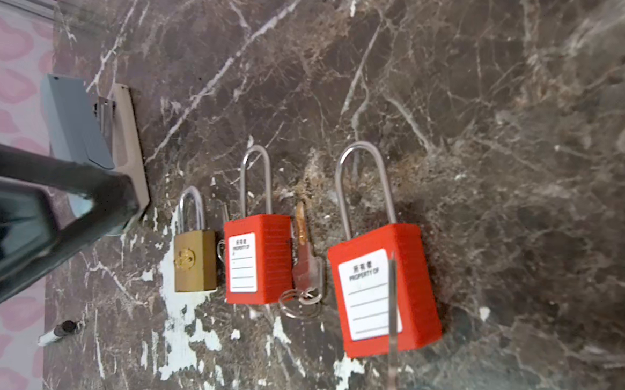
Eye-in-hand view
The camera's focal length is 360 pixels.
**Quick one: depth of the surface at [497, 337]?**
4.7 in

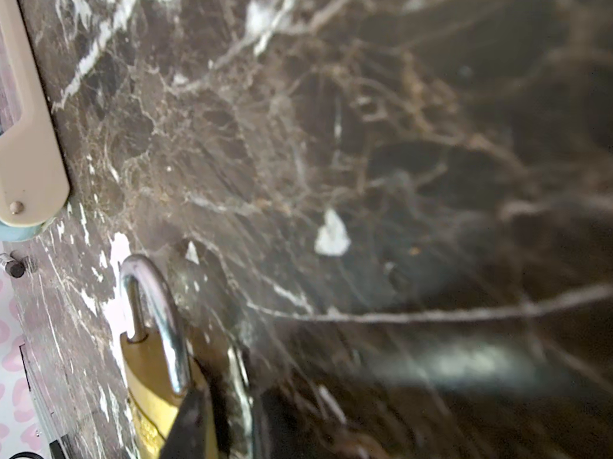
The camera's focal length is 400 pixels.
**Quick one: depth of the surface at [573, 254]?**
1.9 in

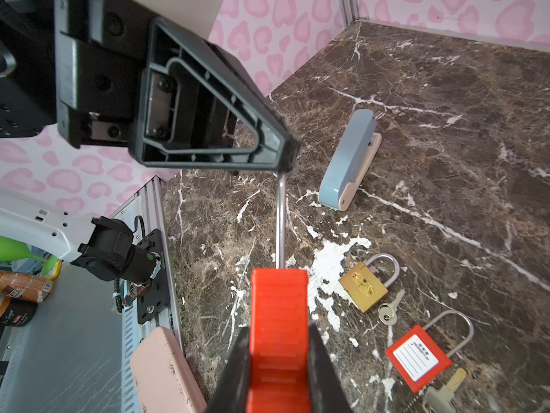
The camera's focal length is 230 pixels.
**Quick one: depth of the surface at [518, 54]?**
14.2 in

